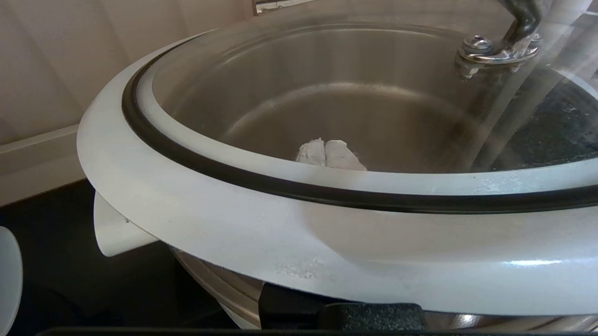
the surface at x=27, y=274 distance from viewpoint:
26.8 cm
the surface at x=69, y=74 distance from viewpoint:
35.4 cm
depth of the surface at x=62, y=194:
34.0 cm
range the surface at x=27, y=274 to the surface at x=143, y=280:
10.9 cm
